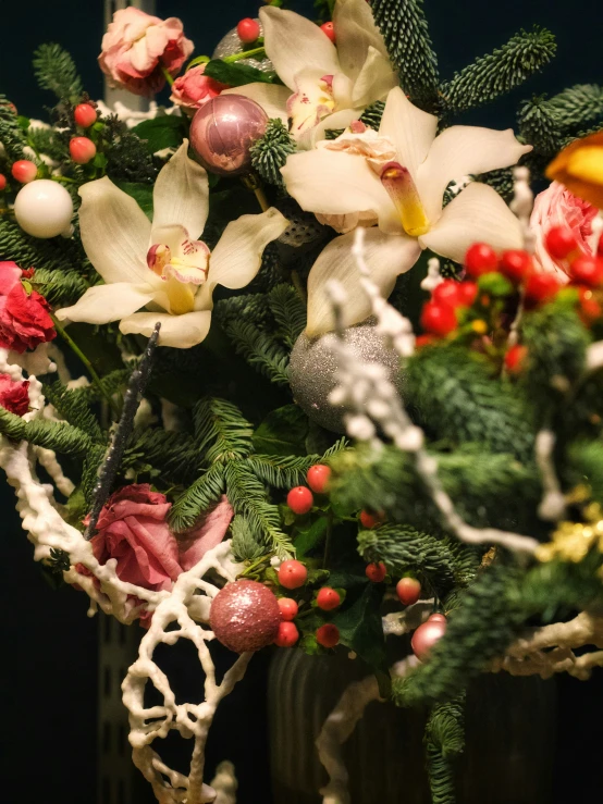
**Work out how much farther the orchid petal at <337, 186> lies from the camera than the evergreen fir branch at <467, 402> does.**
13.1 cm

**Calculate the distance from the white orchid flower at <398, 199> to the orchid petal at <337, 186>.**
3.0 cm

**What is the true 3D distance from the glittery bauble at <325, 367> to the spot at <421, 499>?**
14.7 cm

**From the camera, how far is the glittery bauble at <325, 367>?**
62.8 cm

**Report the point-to-point distance between the evergreen fir branch at <467, 402> and the spot at <213, 459>.**
22.6 cm

**Measure how far the mauve glass ball ornament at <226, 133> and the white ball ornament at <44, 209> are from each other.**
10.6 cm

**Can you tell how far the mauve glass ball ornament at <226, 133> is from the camera?**
66.0 cm

**Looking at this photo, would you say the spot at <445, 58> is nearer to the camera than the white ball ornament at <44, 209>? (yes/no)**
no

